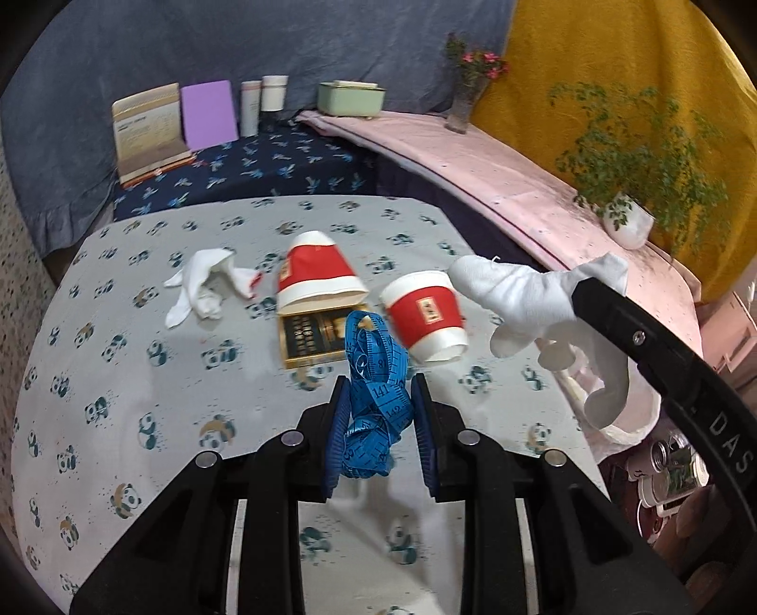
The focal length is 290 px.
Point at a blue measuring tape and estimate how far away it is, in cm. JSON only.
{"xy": [382, 408], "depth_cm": 10.3}
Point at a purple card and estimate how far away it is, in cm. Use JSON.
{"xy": [206, 103], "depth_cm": 58.9}
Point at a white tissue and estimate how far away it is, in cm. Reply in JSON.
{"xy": [198, 297], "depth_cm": 23.1}
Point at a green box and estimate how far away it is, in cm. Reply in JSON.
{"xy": [337, 101], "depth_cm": 72.0}
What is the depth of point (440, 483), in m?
0.065
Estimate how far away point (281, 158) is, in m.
0.641
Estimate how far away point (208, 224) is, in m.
0.369
